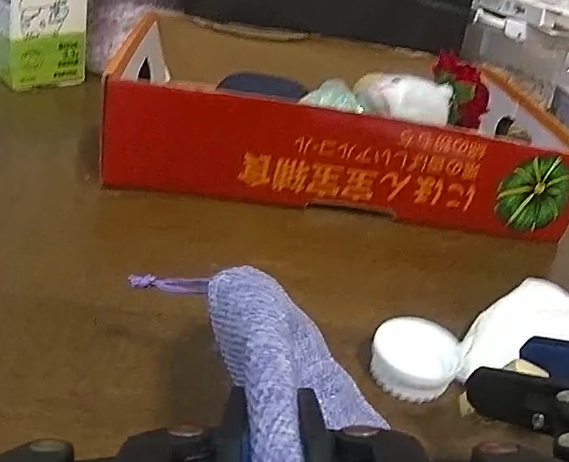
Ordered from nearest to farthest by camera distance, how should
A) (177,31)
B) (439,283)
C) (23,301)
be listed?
(23,301)
(439,283)
(177,31)

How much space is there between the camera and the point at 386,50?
0.565m

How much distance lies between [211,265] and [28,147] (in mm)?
185

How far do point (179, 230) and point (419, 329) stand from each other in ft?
0.477

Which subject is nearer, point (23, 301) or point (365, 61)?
point (23, 301)

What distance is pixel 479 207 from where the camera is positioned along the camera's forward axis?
0.403 meters

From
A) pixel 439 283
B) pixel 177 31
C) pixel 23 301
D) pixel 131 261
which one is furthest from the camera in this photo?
pixel 177 31

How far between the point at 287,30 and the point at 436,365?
392 millimetres

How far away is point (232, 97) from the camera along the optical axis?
1.158 ft

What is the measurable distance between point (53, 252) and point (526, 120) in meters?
0.377

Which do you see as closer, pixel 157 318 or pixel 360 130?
pixel 157 318

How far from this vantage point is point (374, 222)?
15.74 inches

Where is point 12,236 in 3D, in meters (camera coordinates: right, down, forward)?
(-0.144, 0.002, 0.314)

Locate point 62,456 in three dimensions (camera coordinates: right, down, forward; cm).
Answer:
(-3.4, 3.4, 8.8)

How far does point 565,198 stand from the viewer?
15.86 inches

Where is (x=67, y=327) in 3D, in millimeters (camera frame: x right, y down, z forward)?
(-94, 42, 262)

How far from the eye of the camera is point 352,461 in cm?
10.2

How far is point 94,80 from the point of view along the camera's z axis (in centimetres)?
55.8

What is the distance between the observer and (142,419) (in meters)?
0.225

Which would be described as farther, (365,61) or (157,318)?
(365,61)

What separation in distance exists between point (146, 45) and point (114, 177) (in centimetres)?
15.0

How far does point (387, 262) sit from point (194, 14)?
1.081 ft

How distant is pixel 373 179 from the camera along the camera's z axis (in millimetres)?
387
